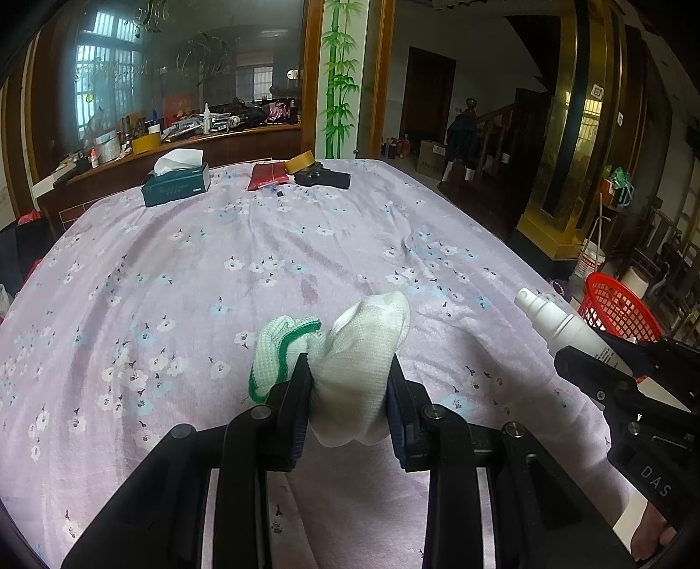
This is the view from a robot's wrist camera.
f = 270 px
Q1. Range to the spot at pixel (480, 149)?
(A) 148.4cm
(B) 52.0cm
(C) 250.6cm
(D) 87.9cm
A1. C

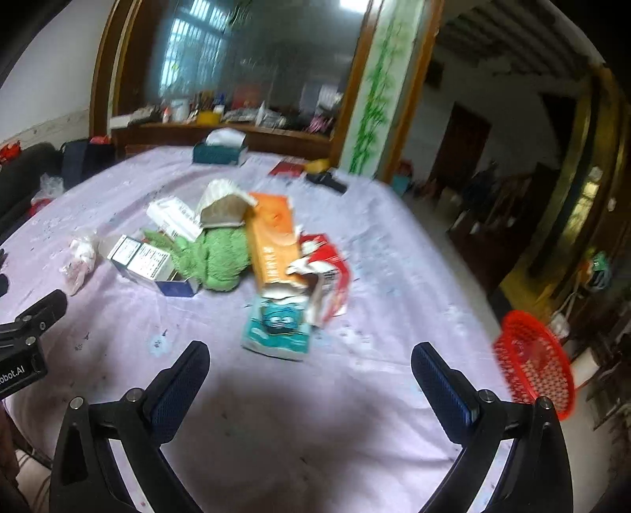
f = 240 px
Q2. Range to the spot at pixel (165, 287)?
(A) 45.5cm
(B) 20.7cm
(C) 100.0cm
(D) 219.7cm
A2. B

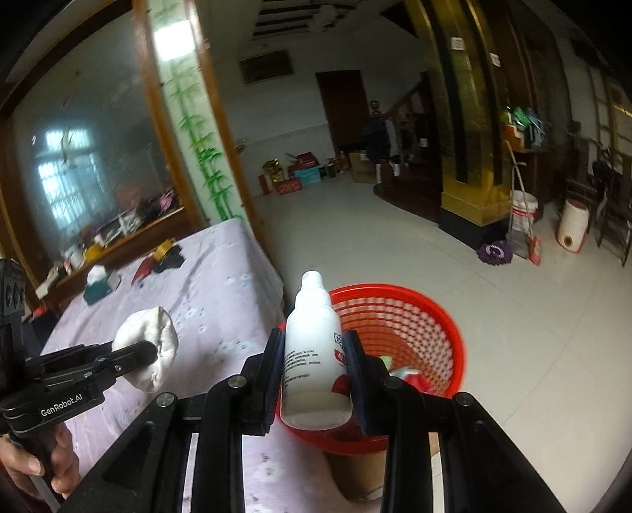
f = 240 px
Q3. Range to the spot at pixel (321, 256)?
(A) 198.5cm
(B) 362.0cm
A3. A

